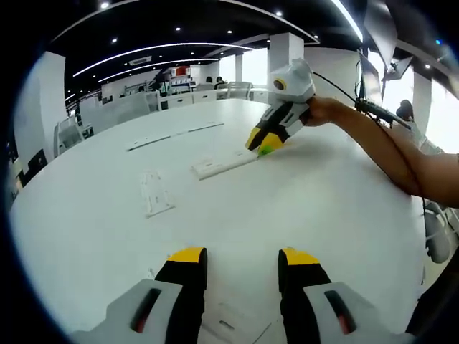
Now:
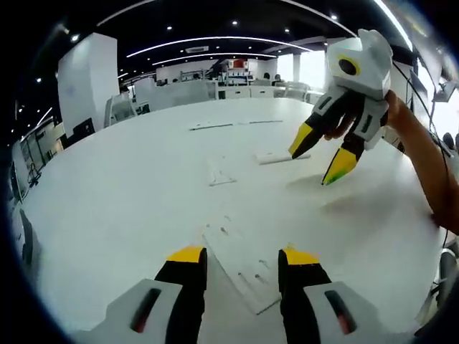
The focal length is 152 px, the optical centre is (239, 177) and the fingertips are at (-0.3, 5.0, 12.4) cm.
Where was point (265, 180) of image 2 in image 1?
[207, 198]
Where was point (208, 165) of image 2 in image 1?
[141, 188]
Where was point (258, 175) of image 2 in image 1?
[199, 193]
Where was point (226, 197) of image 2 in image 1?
[166, 228]
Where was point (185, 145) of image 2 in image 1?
[123, 170]
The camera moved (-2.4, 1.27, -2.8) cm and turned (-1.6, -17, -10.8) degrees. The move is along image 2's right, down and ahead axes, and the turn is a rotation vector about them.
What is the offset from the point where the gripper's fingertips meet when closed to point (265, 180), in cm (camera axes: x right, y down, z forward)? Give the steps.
Same point in image 1: (207, 198)
Lens distortion: small
Without the rotation = (207, 198) rotated by (1.6, 17, 10.8) degrees = (249, 191)
Shift in x = 249 - 265 = -16 px
Pixels from centre = 249 - 239 = 10 px
Depth = (focal length * move right - pixels from centre * move ahead) / shift = (152 * (-2.4) - 10 * (-2.8)) / (-16) = (-364.8 - (-28)) / (-16) = -336.8 / (-16) = 21.1 cm
Right of the camera = (x - centre x) * depth / focal length = (265 - 239) * 21.1 / 152 = 3.6 cm
Down from the camera = (y - centre y) * depth / focal length = (180 - 177) * 21.1 / 152 = 0.4 cm
From the fingertips = (right, down, depth) - fingertips = (3.6, 0.4, 21.1) - (-0.3, 5.0, 12.4) = (3.9, -4.6, 8.7) cm
Would closing now pinch that exact spot? no
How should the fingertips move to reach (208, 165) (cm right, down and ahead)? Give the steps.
Same point in image 1: (141, 188)
Lens distortion: too large to triangulate
Estimated depth ~ 24.5 cm
Right of the camera ~ -5.2 cm
Down from the camera ~ -1.9 cm
From the fingertips = (right, down, depth) - fingertips = (-5.2, -1.9, 24.5) - (-0.3, 5.0, 12.4) = (-4.9, -6.9, 12.1) cm
Would closing now pinch that exact spot? no
